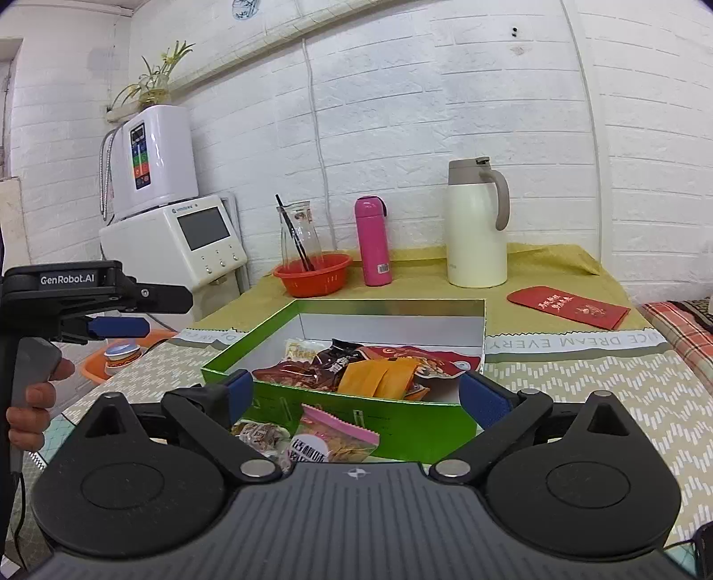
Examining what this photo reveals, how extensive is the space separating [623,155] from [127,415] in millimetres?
889

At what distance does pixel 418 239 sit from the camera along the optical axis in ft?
2.568

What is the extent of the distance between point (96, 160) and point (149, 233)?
515 millimetres

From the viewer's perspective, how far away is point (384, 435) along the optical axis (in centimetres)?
25.3

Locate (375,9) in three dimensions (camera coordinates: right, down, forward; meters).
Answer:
(0.044, -0.699, 0.605)

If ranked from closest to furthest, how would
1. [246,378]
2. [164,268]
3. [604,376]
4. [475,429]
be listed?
[246,378]
[475,429]
[604,376]
[164,268]

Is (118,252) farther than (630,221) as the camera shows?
Yes

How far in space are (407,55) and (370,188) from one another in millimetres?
348

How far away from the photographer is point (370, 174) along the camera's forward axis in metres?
0.766

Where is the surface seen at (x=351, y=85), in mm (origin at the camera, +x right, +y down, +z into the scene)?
(-16, -500, 702)

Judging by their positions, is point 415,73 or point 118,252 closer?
point 415,73

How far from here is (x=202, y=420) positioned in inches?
2.67

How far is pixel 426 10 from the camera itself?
22.52 inches

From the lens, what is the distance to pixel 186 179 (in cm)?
79.6

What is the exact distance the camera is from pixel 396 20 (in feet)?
1.981

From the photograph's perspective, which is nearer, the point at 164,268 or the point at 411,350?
the point at 411,350

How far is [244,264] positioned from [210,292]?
132 mm

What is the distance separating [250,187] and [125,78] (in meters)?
0.848

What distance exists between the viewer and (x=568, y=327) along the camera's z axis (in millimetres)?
419

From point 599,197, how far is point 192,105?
1178 millimetres

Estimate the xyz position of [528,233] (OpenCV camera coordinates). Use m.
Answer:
(0.394, -0.132, 0.689)

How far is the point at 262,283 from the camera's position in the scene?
0.885 meters

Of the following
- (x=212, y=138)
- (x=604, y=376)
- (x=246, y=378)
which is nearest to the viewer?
(x=246, y=378)
